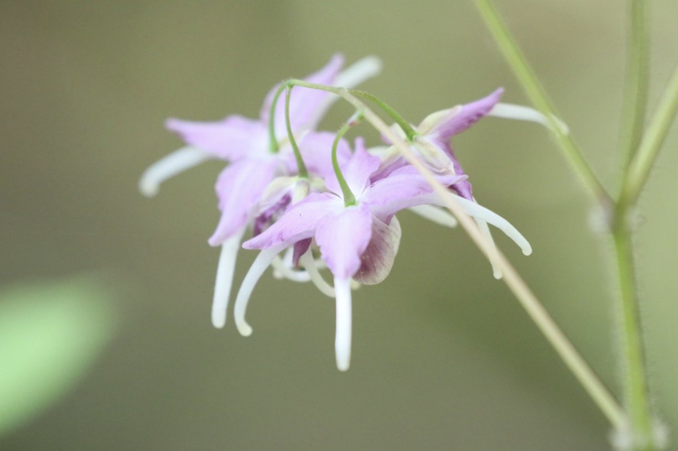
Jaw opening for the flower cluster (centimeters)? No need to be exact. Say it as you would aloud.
four centimetres
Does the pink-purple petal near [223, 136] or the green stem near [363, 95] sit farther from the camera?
the pink-purple petal
